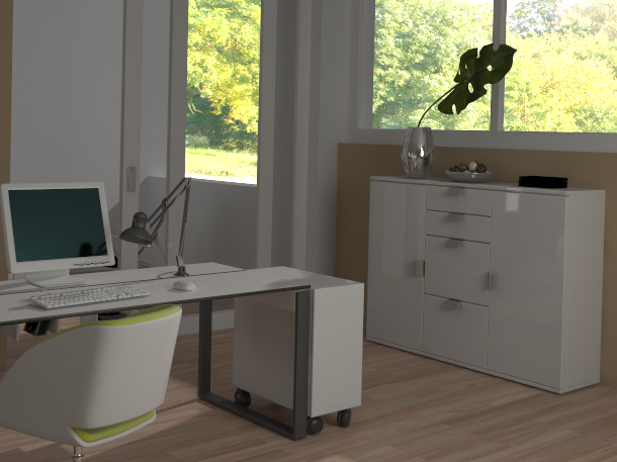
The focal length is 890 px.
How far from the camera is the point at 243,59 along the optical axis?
20.2 ft

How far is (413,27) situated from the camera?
6.15 meters

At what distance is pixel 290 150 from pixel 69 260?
293 centimetres

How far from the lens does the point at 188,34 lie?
231 inches

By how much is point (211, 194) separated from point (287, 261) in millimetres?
881

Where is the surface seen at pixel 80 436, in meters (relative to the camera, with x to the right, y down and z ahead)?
(-0.68, 0.61, 2.75)

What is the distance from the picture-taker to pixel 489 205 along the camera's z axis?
5.11m

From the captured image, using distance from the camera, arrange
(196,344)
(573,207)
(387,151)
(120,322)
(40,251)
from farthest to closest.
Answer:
(387,151)
(196,344)
(573,207)
(40,251)
(120,322)

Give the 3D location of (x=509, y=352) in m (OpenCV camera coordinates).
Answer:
(1.13, 0.68, 5.07)

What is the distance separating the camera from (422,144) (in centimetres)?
561

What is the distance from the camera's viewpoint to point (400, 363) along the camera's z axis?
214 inches

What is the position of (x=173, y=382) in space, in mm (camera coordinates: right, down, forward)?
(-730, 816, 4939)

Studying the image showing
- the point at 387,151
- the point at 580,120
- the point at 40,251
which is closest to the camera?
the point at 40,251

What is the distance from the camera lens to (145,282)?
3.98 m

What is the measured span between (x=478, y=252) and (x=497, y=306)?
33 cm

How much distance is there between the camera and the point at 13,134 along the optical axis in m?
8.00

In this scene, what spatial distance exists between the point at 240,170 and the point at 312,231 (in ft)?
2.56

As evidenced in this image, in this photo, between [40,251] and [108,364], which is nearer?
[108,364]

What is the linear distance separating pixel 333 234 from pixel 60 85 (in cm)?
321

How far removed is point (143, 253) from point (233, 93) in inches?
49.6

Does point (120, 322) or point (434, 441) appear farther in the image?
point (434, 441)

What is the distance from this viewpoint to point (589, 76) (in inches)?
200

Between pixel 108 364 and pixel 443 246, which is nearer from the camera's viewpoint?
pixel 108 364
